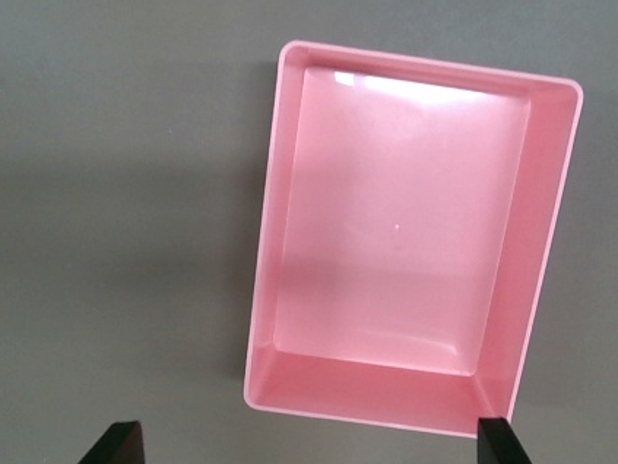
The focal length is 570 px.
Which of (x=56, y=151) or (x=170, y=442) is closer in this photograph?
(x=56, y=151)

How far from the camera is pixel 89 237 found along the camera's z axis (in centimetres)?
59.3

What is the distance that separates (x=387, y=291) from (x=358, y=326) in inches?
1.94

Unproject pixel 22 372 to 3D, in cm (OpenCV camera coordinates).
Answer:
(-31.2, 15.4, 63.9)

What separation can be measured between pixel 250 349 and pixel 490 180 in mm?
277

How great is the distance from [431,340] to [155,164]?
33.4 cm

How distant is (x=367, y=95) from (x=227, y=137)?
0.465ft

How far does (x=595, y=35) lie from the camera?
19.68 inches

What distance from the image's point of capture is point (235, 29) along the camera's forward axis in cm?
53.0

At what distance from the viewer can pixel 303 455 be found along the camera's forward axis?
632 mm

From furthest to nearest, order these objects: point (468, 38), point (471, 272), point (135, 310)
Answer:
1. point (135, 310)
2. point (471, 272)
3. point (468, 38)

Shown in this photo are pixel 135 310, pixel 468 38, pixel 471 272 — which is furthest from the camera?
pixel 135 310

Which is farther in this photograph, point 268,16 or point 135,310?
point 135,310

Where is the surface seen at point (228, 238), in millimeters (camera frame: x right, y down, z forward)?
(-80, 6, 580)

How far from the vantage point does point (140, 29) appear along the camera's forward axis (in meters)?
0.54

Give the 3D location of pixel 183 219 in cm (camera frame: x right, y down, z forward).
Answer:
(-12.6, -1.3, 58.0)

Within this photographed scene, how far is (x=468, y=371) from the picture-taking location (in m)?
0.59

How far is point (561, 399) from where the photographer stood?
590mm

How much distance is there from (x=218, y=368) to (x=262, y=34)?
34.7 centimetres

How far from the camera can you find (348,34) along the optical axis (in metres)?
0.52

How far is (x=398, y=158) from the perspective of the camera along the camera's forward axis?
1.787ft

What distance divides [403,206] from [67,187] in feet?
1.11

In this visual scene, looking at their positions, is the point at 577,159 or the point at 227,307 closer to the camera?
the point at 577,159
